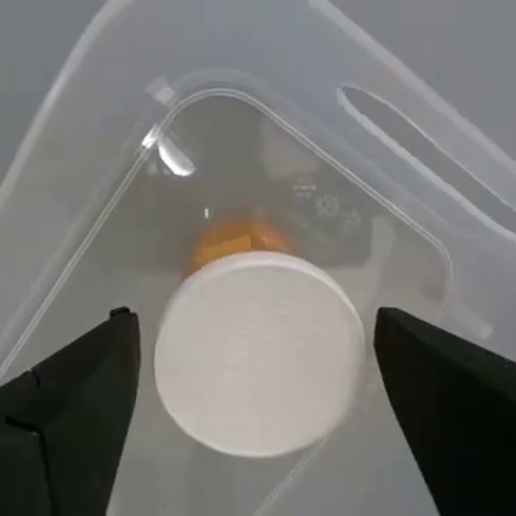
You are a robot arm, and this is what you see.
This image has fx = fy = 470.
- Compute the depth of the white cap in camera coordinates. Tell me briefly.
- Estimated at 9.6 centimeters.
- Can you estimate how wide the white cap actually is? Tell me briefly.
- 4.4 centimeters, roughly.
